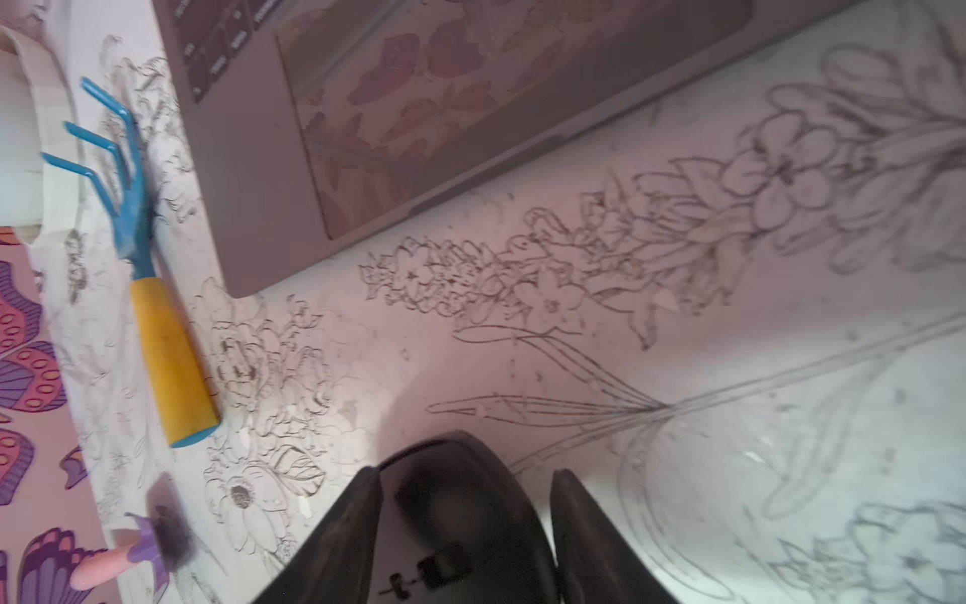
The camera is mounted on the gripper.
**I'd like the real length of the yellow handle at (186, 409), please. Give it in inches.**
4.1 inches

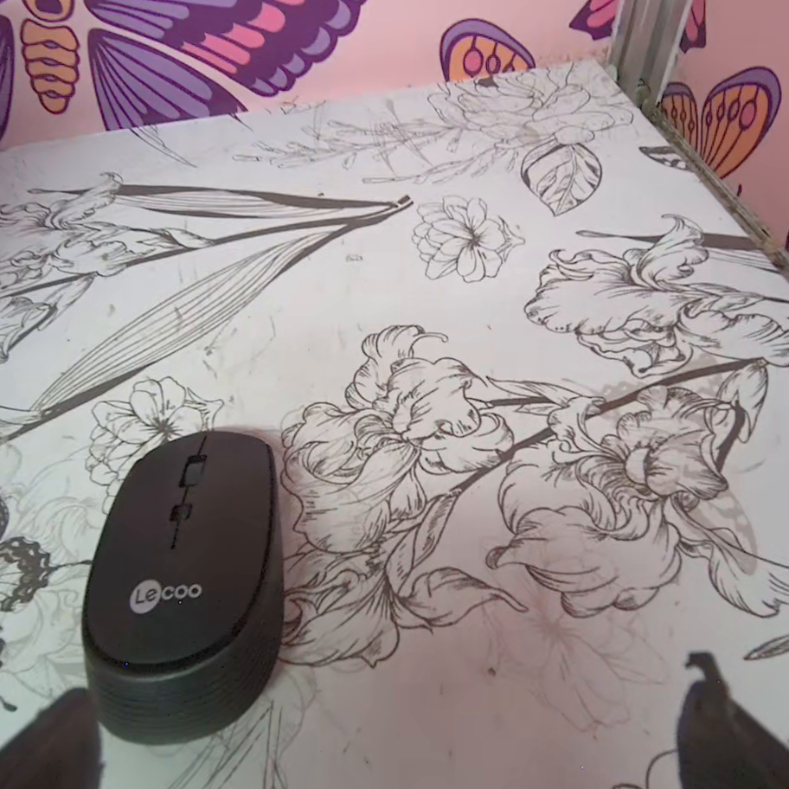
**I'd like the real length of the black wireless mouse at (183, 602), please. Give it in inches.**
3.7 inches

